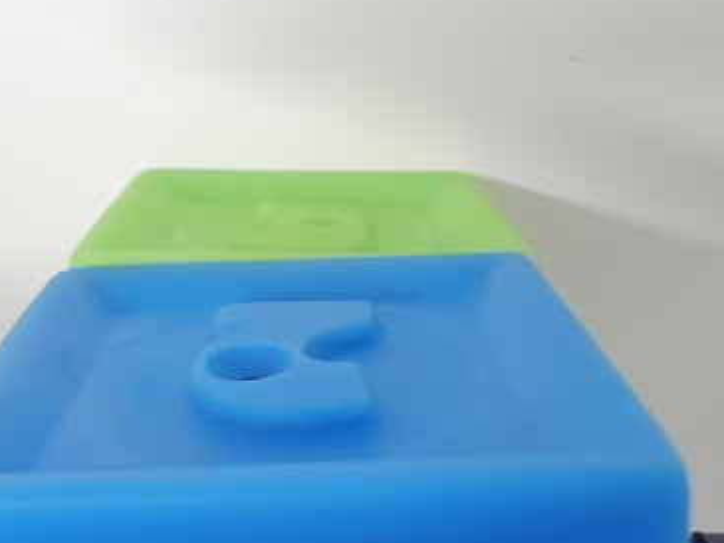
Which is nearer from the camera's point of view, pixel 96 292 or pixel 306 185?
pixel 96 292

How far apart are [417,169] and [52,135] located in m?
0.059

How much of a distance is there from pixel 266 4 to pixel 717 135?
0.074 m

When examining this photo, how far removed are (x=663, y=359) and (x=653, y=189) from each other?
0.097ft

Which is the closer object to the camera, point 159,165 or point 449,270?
point 449,270

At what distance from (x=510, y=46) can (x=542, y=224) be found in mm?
29

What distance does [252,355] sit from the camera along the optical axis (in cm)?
9.1

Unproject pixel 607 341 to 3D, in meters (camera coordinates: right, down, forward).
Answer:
(0.041, 0.012, 0.172)

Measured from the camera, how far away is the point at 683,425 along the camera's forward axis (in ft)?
0.577

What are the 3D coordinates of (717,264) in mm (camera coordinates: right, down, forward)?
(58, -1, 169)

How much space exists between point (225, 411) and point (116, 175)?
8.8 centimetres

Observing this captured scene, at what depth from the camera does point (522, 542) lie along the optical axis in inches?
2.83

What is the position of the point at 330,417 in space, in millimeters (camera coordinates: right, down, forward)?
(-3, 12, 81)

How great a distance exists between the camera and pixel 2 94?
0.514 feet

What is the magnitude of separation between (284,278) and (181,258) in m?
0.012

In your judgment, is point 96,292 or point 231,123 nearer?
point 96,292

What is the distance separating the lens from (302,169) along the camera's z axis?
162 millimetres

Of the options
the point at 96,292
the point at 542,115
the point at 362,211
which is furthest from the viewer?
the point at 542,115

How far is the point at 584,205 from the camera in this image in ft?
0.542

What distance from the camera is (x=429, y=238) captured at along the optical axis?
0.127 meters

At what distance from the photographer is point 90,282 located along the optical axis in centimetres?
10.7

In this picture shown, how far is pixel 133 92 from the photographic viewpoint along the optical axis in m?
0.157

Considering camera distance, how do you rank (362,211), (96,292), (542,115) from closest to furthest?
(96,292), (362,211), (542,115)
